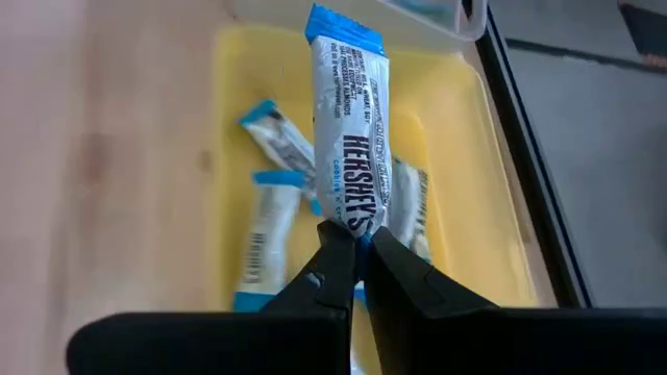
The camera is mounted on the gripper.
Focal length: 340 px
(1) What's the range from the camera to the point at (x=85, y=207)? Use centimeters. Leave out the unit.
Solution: 20.0
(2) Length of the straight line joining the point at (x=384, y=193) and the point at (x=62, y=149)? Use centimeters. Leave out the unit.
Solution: 20.8
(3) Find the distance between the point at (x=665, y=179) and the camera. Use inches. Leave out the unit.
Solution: 71.8
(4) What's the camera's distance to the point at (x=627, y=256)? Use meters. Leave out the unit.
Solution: 1.564
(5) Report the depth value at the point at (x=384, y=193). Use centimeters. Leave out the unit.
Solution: 10.3
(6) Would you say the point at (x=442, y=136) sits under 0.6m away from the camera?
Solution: yep
